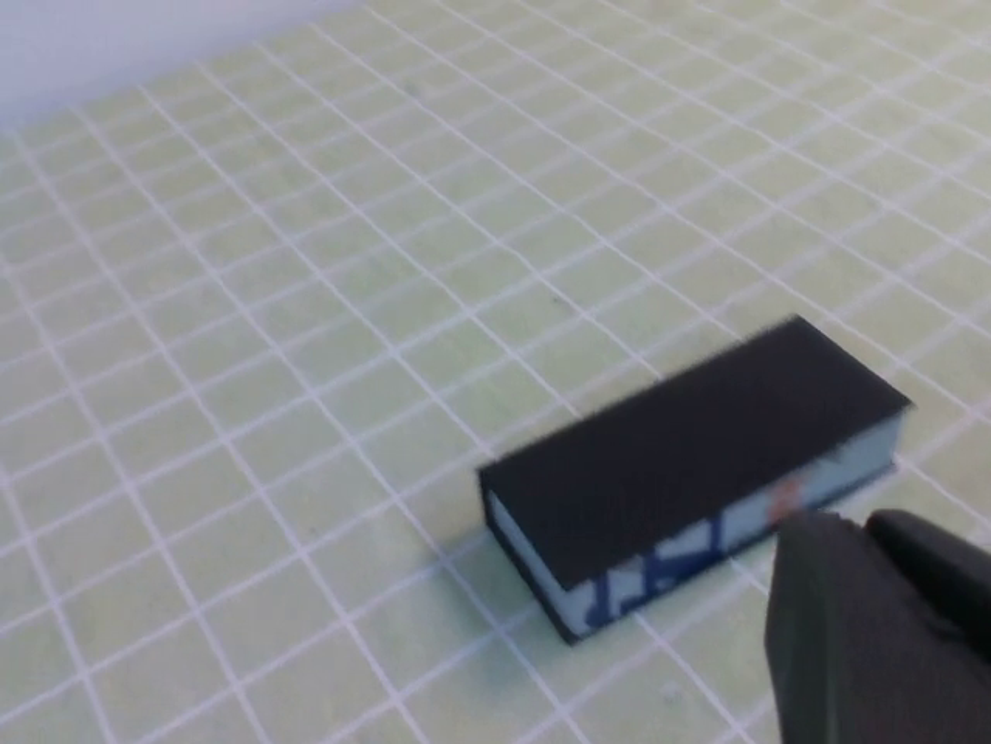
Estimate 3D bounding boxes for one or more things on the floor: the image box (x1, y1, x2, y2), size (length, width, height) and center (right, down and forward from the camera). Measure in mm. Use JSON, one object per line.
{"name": "black rectangular box", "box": [478, 316, 910, 643], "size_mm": [168, 69, 37], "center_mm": [82, 43, 390]}

